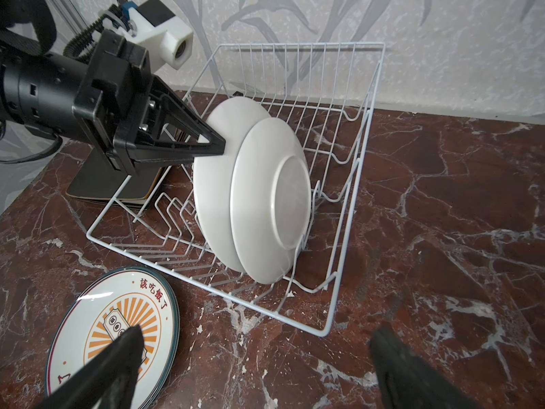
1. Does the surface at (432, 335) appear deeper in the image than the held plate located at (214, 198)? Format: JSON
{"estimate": true}
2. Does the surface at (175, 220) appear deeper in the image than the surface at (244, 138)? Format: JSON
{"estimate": true}
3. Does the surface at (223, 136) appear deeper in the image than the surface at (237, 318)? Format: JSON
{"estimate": false}
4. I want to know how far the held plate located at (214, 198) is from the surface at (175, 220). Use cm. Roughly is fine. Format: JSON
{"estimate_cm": 25}
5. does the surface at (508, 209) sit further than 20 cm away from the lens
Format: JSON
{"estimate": true}
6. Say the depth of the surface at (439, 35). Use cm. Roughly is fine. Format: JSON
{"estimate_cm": 42}
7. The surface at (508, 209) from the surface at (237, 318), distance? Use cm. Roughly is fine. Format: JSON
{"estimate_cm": 43}
